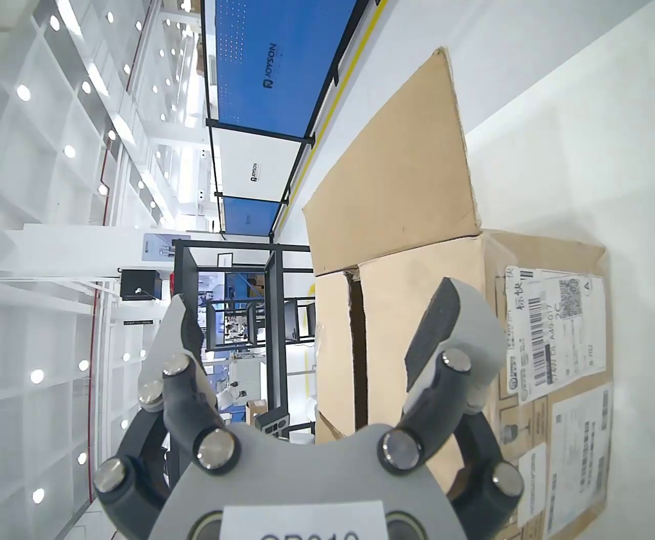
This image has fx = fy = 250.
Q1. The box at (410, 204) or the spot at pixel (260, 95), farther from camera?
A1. Comparing how far the box at (410, 204) and the spot at pixel (260, 95) are from the camera, the farther is the spot at pixel (260, 95).

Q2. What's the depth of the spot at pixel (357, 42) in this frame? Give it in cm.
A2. The scene depth at the spot at pixel (357, 42) is 192.7 cm.

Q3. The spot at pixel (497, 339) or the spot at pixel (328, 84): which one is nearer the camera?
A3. Between the spot at pixel (328, 84) and the spot at pixel (497, 339), the nearer to the camera turns out to be the spot at pixel (497, 339).

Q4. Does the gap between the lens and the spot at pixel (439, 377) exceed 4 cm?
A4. yes

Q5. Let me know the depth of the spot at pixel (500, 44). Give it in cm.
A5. Along the camera's viewing axis, the spot at pixel (500, 44) is 83.3 cm out.

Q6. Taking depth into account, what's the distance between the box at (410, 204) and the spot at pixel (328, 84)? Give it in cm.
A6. Measured point to point, the box at (410, 204) and the spot at pixel (328, 84) are 264.5 cm apart.

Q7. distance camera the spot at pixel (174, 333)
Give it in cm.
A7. The z-distance from the camera to the spot at pixel (174, 333) is 9.1 cm.

